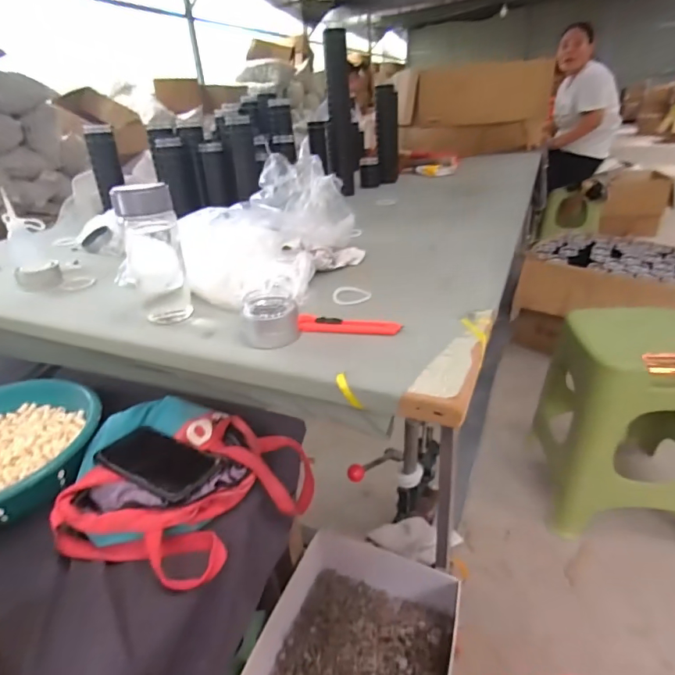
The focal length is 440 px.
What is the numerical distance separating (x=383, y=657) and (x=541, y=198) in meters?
2.045

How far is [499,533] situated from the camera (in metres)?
1.021

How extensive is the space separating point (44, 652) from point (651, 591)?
3.431ft

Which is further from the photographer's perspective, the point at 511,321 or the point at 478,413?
the point at 511,321

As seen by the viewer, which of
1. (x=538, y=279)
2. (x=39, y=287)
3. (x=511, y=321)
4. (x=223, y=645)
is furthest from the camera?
(x=511, y=321)

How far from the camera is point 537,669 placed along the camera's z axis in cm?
79.2

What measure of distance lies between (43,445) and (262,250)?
1.349 ft

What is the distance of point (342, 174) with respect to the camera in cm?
138.1

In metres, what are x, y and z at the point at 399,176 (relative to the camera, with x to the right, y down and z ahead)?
(0.239, -0.620, 1.672)

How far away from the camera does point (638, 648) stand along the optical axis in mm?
834

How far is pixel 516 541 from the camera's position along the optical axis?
39.46 inches

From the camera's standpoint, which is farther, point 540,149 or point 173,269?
point 540,149

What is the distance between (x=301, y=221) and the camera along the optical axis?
703 mm

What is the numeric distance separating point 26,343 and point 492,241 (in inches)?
42.91

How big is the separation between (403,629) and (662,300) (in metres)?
1.188

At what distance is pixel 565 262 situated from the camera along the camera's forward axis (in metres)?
1.520

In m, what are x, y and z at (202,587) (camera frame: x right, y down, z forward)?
(-0.143, 0.265, 0.460)

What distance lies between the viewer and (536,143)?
2.035 metres

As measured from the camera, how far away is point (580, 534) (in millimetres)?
977

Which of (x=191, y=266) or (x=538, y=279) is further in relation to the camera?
(x=538, y=279)

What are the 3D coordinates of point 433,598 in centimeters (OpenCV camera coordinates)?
(17.7, 48.3, 80.5)

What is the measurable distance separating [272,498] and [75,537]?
224mm

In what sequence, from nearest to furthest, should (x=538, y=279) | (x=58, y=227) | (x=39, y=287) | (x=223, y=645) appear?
(x=223, y=645)
(x=39, y=287)
(x=538, y=279)
(x=58, y=227)
